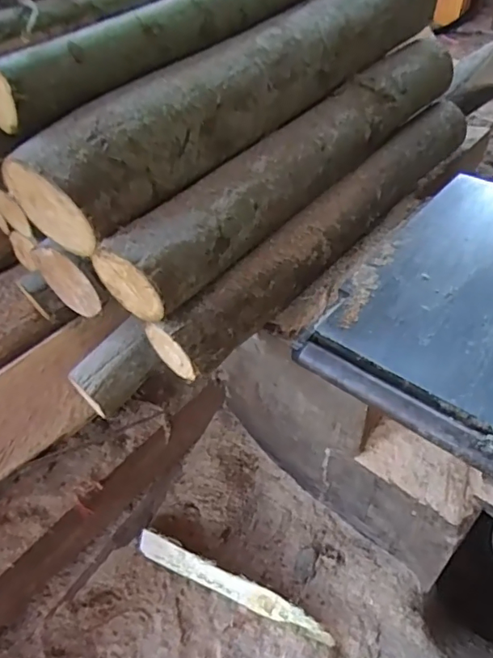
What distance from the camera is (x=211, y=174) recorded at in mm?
958

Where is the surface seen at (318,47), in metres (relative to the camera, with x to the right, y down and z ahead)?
(0.151, -0.590, 1.058)

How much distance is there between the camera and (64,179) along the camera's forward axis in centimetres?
75.3

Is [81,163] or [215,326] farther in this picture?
[215,326]

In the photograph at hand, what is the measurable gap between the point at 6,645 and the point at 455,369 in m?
1.21

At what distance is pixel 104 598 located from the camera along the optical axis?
1.31 m

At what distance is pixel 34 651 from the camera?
122.3 cm

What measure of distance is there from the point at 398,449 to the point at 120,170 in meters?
0.80

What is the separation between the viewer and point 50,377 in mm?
1136

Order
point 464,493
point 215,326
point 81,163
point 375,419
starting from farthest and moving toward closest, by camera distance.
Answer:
point 375,419
point 464,493
point 215,326
point 81,163

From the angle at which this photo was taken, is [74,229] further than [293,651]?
No

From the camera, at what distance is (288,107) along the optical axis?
105.2 cm

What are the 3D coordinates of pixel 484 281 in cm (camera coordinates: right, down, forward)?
(45.3, -9.0, 96.1)

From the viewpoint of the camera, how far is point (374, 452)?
3.745ft

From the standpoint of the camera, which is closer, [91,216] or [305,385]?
[91,216]

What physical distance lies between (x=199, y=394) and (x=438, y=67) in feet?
3.51

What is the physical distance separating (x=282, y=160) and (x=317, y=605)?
109.0 cm

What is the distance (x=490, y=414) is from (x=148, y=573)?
1007 mm

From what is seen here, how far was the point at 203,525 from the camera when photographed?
1.40 m

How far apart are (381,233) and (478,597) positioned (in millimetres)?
1199

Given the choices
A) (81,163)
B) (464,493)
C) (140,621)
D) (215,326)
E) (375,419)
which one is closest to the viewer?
(81,163)

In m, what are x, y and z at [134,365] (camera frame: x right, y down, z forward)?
(-0.233, 0.077, 1.053)

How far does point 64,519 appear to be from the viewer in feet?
3.86
